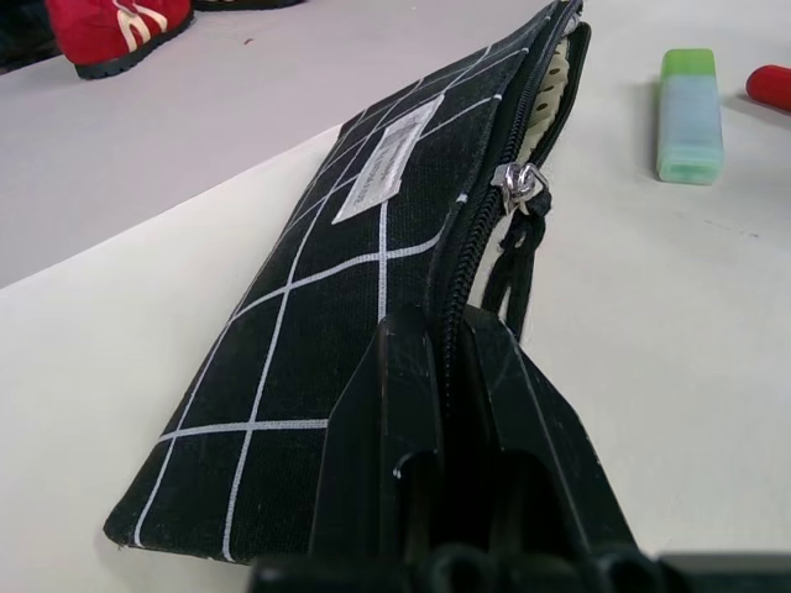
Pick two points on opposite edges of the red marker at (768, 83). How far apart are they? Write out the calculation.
Real size ≈ 2.0 cm
Endpoints: (768, 66), (768, 104)
Size in pixels = 104 − 66 = 38 px
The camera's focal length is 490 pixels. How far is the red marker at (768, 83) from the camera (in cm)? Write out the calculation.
Distance from the camera = focal length × real size ÷ size in pixels = 490 × 2.0 ÷ 38 = 25.8 cm
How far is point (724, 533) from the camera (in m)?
0.126
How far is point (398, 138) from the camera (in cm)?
17.4
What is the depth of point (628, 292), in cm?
18.1
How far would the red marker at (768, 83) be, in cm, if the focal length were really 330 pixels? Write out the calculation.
Distance from the camera = focal length × real size ÷ size in pixels = 330 × 2.0 ÷ 38 = 17.4 cm
